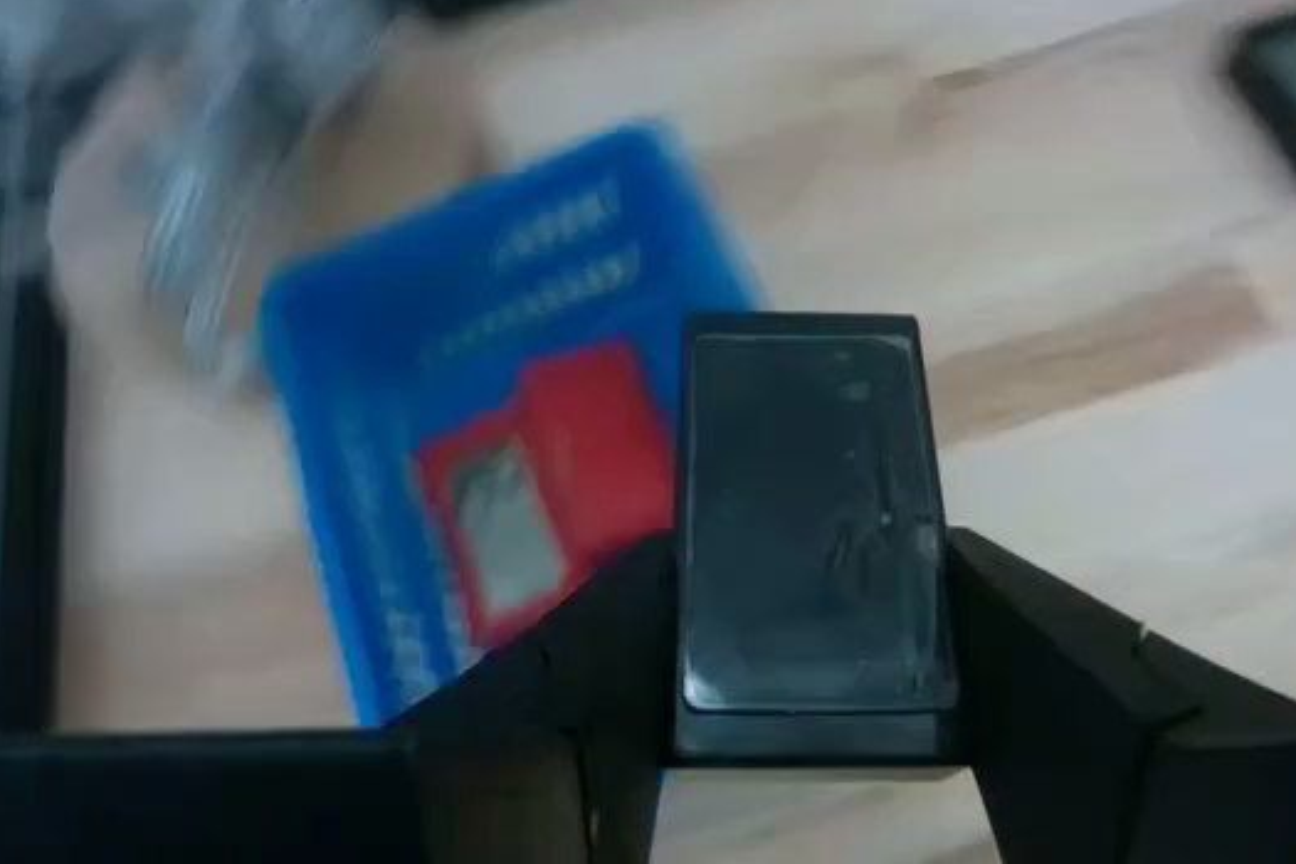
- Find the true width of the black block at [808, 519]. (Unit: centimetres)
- 3.3 centimetres
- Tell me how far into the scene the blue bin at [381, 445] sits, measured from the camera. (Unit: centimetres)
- 22.8 centimetres
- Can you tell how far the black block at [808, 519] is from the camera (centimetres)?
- 10.0 centimetres
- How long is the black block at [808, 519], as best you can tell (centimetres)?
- 6.0 centimetres
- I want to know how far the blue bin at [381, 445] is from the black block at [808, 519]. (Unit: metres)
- 0.169 metres
